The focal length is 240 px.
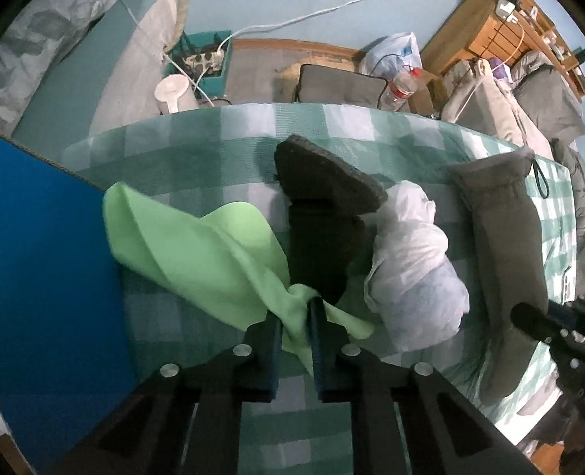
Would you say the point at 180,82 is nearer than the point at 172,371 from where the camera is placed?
No

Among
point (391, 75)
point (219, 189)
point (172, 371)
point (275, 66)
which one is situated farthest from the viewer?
point (275, 66)

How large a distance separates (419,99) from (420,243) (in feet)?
3.281

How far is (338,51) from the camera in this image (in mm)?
924

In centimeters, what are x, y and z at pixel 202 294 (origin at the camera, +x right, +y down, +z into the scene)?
(-4.5, 2.9, 11.2)

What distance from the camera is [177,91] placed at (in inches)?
23.06

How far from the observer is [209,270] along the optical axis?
0.110 m

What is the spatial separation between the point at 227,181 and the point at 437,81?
1176mm

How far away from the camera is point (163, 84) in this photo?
0.580 metres

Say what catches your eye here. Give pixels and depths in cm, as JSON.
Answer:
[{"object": "light green cloth", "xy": [202, 253], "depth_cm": 11.1}]

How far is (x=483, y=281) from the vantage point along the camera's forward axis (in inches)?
5.76

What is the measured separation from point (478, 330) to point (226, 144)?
9.66 inches

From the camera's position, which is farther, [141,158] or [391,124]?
[391,124]

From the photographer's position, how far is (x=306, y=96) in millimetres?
647

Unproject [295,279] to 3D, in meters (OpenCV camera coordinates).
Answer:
(0.001, 0.023, 0.127)

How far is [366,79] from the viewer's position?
2.082 ft

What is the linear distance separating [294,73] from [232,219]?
1.086 metres

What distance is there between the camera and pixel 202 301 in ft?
0.377
